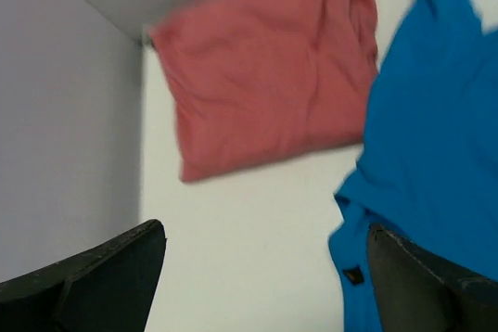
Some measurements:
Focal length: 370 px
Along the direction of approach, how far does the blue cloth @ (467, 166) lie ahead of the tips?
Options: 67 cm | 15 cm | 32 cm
15 cm
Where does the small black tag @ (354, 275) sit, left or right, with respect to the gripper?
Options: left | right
right
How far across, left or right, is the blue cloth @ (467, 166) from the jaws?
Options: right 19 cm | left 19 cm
right 19 cm
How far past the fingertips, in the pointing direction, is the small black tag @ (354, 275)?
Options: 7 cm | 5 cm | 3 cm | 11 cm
7 cm
